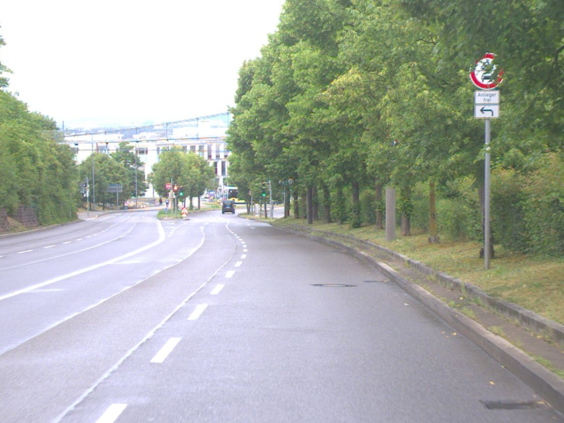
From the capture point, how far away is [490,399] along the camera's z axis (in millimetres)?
12729

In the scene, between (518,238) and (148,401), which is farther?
(518,238)

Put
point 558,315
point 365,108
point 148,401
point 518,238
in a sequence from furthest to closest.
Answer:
point 365,108
point 518,238
point 558,315
point 148,401

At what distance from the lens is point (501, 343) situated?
16655 millimetres

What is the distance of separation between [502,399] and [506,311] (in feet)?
23.4

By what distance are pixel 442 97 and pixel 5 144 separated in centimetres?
4550

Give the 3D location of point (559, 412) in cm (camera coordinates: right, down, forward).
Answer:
(202, 145, 1195)

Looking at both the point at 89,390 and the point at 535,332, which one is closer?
the point at 89,390

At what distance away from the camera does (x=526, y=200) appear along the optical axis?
30535 millimetres

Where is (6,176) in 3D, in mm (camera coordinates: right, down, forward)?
(-11646, -1477, 69720)

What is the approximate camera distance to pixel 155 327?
1912 centimetres

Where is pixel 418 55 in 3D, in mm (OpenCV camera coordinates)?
(2423, -2758, 29251)

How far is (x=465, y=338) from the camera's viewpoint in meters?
18.0

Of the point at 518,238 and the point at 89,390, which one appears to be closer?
the point at 89,390

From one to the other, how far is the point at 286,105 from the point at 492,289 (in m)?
46.9

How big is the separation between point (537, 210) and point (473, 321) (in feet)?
32.7

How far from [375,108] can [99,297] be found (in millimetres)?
24201

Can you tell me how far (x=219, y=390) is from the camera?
13104 mm

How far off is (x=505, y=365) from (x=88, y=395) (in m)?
4.53

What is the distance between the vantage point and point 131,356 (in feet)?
52.9

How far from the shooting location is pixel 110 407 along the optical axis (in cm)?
1226

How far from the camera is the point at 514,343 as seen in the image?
52.3ft

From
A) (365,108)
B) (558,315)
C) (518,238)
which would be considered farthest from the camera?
(365,108)
